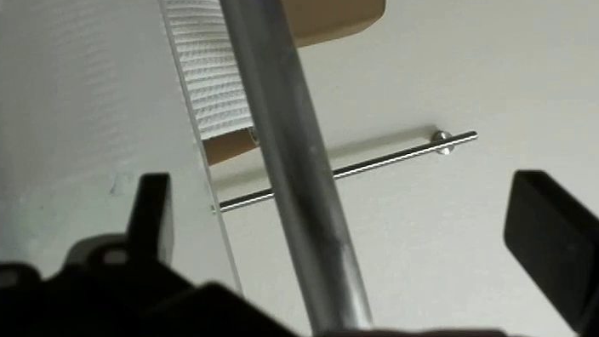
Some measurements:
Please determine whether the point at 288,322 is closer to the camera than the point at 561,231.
No
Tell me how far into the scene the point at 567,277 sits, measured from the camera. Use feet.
About 0.5 ft
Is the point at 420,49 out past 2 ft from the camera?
Yes
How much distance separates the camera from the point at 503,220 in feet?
About 4.4 ft
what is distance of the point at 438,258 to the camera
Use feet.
About 4.2 ft
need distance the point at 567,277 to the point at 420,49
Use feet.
About 3.9 ft
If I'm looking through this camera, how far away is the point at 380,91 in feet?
About 4.1 ft
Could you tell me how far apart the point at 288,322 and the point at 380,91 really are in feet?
About 1.6 ft
